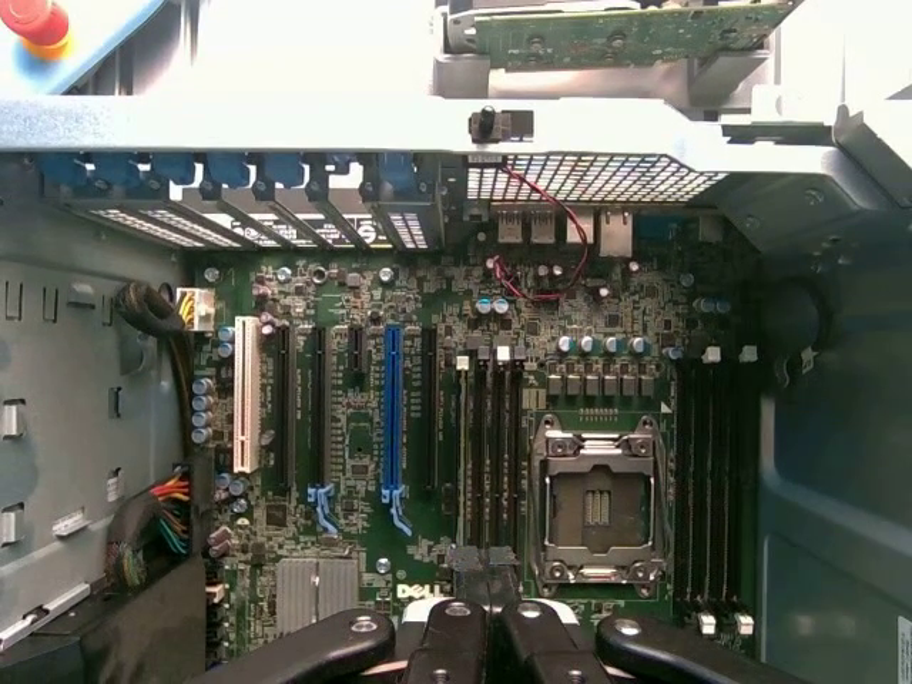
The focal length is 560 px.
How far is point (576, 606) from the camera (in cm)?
31.8
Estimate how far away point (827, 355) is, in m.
0.264
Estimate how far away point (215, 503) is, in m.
0.316
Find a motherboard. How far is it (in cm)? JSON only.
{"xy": [401, 413], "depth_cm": 31.7}
